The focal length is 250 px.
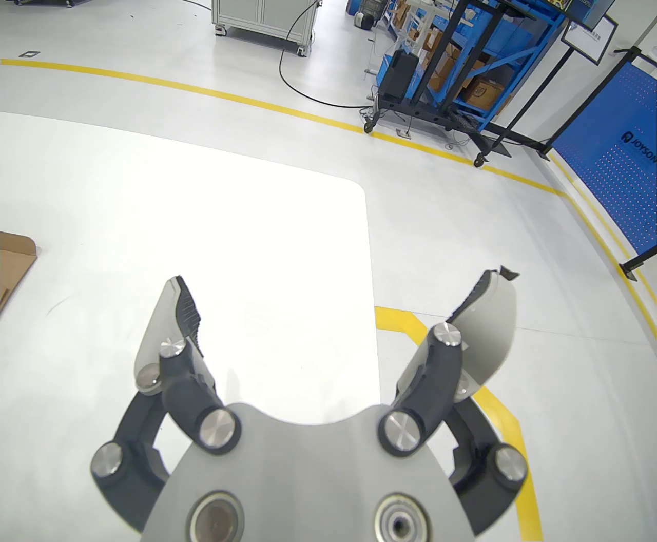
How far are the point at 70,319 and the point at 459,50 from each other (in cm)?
255.6

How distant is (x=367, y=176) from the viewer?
59.84 inches

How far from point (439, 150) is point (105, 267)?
2.245 metres

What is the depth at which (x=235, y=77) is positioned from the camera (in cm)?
179.3

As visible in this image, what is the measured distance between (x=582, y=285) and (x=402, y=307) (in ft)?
4.761

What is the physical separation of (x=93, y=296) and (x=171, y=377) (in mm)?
273

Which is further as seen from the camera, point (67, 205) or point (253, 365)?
point (67, 205)

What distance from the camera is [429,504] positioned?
4.7cm

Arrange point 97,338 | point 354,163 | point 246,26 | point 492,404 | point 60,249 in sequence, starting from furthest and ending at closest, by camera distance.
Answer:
point 246,26 → point 354,163 → point 492,404 → point 60,249 → point 97,338

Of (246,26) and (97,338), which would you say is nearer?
(97,338)

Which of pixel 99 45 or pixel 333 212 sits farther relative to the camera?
pixel 99 45

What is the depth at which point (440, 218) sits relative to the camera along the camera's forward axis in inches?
57.98

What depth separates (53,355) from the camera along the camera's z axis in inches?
8.58

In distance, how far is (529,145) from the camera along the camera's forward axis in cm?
250.5

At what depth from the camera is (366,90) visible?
223.2 centimetres

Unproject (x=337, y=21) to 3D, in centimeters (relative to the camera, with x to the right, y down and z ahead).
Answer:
(25.2, -337.9, 339.5)

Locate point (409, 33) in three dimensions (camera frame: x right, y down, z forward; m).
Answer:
(0.697, -1.737, 1.825)

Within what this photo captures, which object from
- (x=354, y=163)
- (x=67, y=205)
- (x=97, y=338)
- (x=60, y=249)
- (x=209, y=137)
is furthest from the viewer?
(x=354, y=163)

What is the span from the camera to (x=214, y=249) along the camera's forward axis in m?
0.323

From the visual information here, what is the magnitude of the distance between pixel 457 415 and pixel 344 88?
255.9 cm

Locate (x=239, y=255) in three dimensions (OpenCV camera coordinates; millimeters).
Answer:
(-107, -1, 326)

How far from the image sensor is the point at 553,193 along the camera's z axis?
6.939 feet

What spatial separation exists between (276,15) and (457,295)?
8.503 feet
